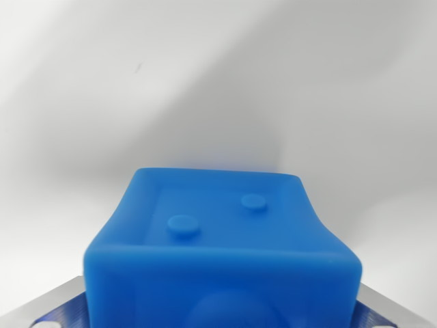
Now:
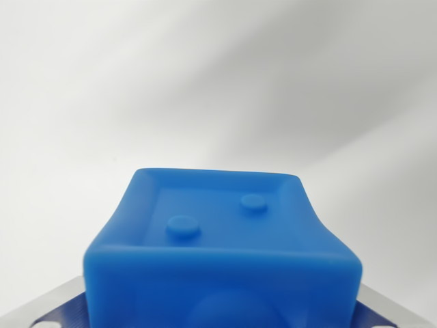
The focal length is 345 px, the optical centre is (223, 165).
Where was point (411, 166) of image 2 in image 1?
out of view
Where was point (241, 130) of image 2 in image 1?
[214, 103]
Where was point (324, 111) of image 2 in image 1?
[374, 44]
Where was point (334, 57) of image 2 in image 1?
out of view
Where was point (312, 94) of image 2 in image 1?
[346, 11]
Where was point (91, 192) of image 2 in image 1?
out of view
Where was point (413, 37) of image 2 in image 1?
out of view
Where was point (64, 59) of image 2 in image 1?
out of view
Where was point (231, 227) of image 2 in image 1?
moved
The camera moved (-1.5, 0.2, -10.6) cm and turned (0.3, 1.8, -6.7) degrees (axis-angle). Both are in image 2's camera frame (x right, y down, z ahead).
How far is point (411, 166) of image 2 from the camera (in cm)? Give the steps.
Same point in image 1: out of view, so can't triangulate
Estimated depth ≈ 22.5 cm
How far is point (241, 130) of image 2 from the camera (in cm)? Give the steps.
Same point in image 1: (214, 103)
Lens distortion: small
Without the rotation = (214, 103) rotated by (-0.3, -1.8, 6.7) degrees = (210, 104)
Parallax in x = 210 − 241 = -31 px
Pixels from centre = 210 − 223 = -13 px
Depth = (focal length × move right − pixels from centre × move ahead) ÷ parallax = (345 × (-1.5) − (-13) × (-10.6)) ÷ (-31) = (-517.5 − 137.8) ÷ (-31) = -655.3 ÷ (-31) = 21.1 cm
